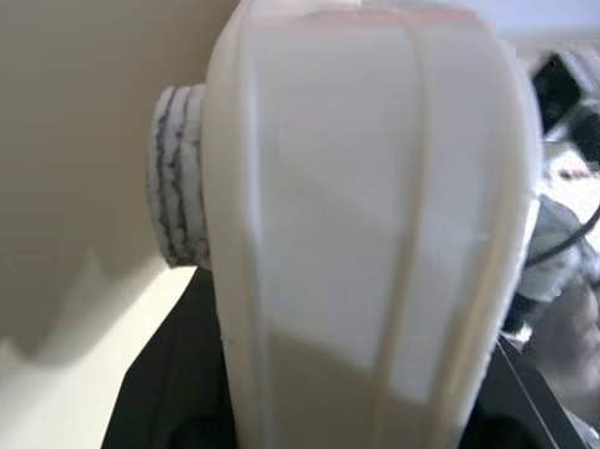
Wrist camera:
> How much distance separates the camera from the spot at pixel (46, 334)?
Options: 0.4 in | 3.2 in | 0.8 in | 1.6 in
3.2 in
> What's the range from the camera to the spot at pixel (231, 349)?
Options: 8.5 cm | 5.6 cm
5.6 cm
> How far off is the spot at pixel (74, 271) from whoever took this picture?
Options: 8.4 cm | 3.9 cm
8.4 cm
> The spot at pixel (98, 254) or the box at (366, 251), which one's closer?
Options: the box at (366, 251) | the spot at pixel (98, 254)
the box at (366, 251)
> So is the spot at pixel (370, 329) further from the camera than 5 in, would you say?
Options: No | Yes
No
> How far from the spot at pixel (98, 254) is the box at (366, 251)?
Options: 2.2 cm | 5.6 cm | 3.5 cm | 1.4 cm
5.6 cm
